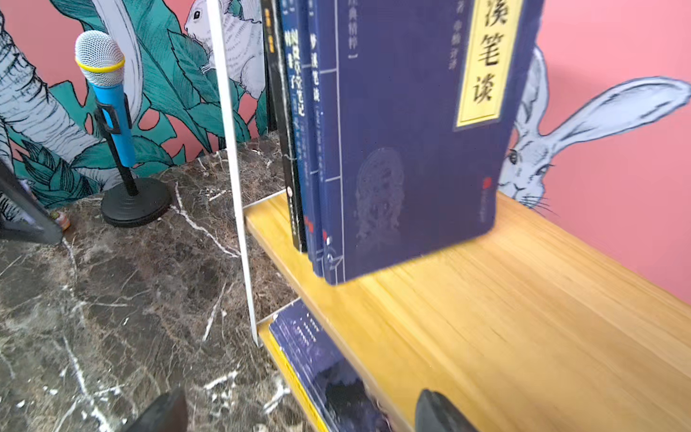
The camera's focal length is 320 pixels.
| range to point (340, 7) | 144 millimeters |
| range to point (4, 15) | 385 millimeters |
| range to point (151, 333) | 370 millimeters |
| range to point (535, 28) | 195 millimeters |
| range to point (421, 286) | 216 millimeters |
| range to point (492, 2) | 178 millimeters |
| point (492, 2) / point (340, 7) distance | 84 millimeters |
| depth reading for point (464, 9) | 173 millimeters |
